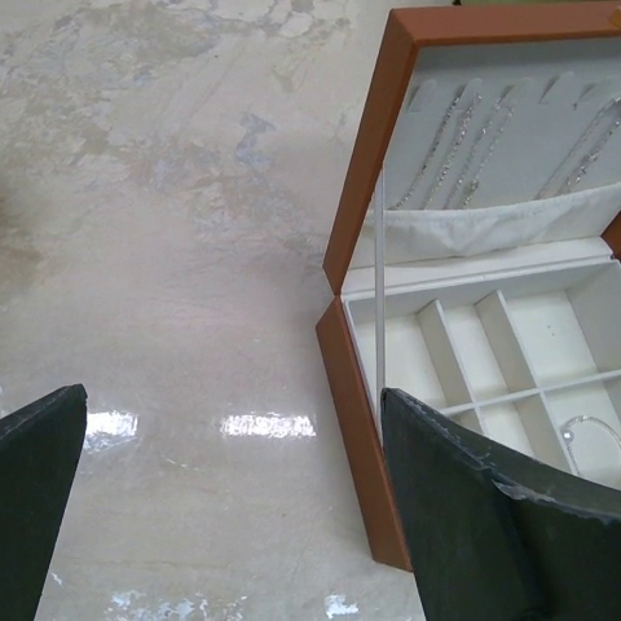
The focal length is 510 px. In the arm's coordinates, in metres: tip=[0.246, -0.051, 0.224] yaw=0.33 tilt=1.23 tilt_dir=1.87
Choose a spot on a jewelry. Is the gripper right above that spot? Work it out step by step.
Jewelry: pixel (568, 436)
Going straight down, the gripper lands at: (208, 466)
Gap right in the image ≈ 0.271 m
Gap up in the image ≈ 0.023 m
Image right, in the arm's axes = (cos(yaw), sin(yaw)) = (cos(0.33), sin(0.33)) = (0.946, 0.324)
Image up, in the arm's axes = (-sin(yaw), cos(yaw)) = (-0.324, 0.946)
Move = gap right × image right + gap up × image up = 0.271 × (0.946, 0.324) + 0.023 × (-0.324, 0.946) = (0.249, 0.110) m
Target = tip + move = (0.246, -0.051) + (0.249, 0.110) = (0.495, 0.059) m
Length of the move = √(0.249² + 0.110²) = 0.272 m
Lined up (within 0.02 m)? 0.272 ≥ 0.02, so no
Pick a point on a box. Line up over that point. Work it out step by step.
Box: pixel (507, 168)
Going straight down, the gripper lands at: (208, 466)
Gap right in the image ≈ 0.168 m
Gap up in the image ≈ 0.161 m
Image right, in the arm's axes = (cos(yaw), sin(yaw)) = (cos(0.33), sin(0.33)) = (0.946, 0.324)
Image up, in the arm's axes = (-sin(yaw), cos(yaw)) = (-0.324, 0.946)
Move = gap right × image right + gap up × image up = 0.168 × (0.946, 0.324) + 0.161 × (-0.324, 0.946) = (0.107, 0.207) m
Target = tip + move = (0.246, -0.051) + (0.107, 0.207) = (0.353, 0.156) m
Length of the move = √(0.107² + 0.207²) = 0.233 m
Lined up before moving (within 0.02 m)? 0.233 ≥ 0.02, so no
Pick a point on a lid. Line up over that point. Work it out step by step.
Lid: pixel (511, 132)
Going straight down, the gripper lands at: (208, 466)
Gap right in the image ≈ 0.156 m
Gap up in the image ≈ 0.165 m
Image right, in the arm's axes = (cos(yaw), sin(yaw)) = (cos(0.33), sin(0.33)) = (0.946, 0.324)
Image up, in the arm's axes = (-sin(yaw), cos(yaw)) = (-0.324, 0.946)
Move = gap right × image right + gap up × image up = 0.156 × (0.946, 0.324) + 0.165 × (-0.324, 0.946) = (0.094, 0.207) m
Target = tip + move = (0.246, -0.051) + (0.094, 0.207) = (0.340, 0.156) m
Length of the move = √(0.094² + 0.207²) = 0.227 m
Lined up before moving (within 0.02 m)? 0.227 ≥ 0.02, so no
